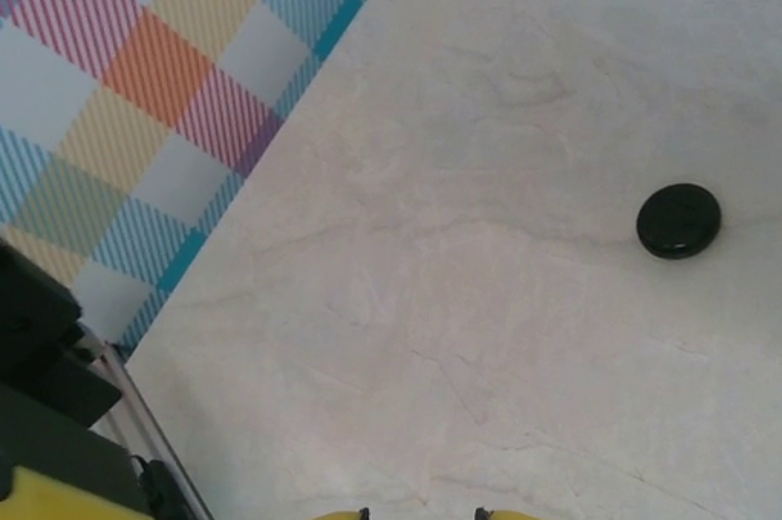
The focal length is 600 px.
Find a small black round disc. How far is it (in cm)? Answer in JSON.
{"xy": [680, 221], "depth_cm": 36.6}
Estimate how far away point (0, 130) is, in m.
0.568
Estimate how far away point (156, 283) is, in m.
0.745
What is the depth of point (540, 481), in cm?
37.8
